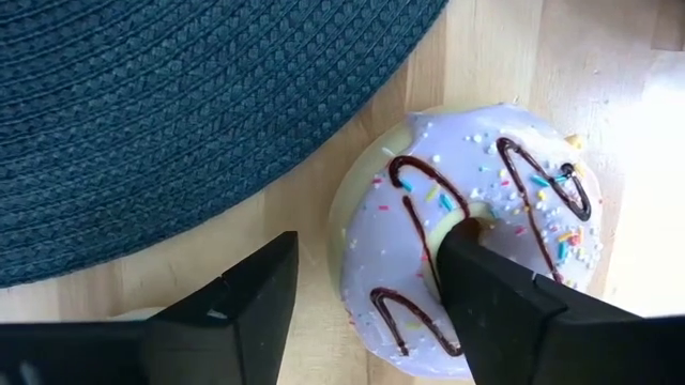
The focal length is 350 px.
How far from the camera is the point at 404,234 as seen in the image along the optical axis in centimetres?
8.7

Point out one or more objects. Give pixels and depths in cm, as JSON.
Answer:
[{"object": "lilac-iced donut", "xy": [495, 176], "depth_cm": 9.0}]

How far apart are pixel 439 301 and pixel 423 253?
0.01m

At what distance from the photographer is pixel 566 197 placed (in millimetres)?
94

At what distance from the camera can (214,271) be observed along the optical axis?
113 millimetres

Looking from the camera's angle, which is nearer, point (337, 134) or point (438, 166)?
point (438, 166)

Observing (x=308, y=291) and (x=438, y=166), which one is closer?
(x=438, y=166)

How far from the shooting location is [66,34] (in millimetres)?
94

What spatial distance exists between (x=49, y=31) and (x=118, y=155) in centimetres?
3.6

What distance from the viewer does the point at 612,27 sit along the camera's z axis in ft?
0.38

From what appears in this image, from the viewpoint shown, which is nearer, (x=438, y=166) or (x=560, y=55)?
(x=438, y=166)

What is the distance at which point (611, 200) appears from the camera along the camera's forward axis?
129 mm

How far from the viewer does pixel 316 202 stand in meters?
0.11

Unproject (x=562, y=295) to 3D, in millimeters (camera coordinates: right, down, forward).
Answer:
(42, 20, 65)

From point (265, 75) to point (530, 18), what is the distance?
0.287 ft

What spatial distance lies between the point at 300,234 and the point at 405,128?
0.05 m

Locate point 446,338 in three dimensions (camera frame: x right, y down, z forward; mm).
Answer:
(29, 40, 94)

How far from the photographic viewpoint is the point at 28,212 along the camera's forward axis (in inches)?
3.95
